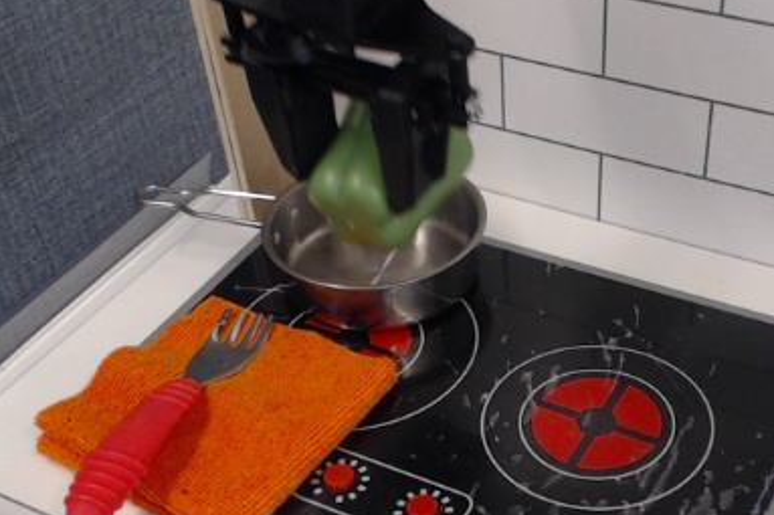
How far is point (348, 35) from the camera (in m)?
0.392
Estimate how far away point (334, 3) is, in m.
0.384
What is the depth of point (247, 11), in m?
0.410
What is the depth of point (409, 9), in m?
0.402
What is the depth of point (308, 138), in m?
0.449
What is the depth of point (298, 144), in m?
0.445
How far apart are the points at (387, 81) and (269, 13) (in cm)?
4.5
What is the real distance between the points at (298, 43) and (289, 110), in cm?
2.3
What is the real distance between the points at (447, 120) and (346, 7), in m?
0.048
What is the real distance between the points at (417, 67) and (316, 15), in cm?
3.6
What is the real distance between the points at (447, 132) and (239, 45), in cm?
7.9
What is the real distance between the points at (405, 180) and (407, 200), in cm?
1.0
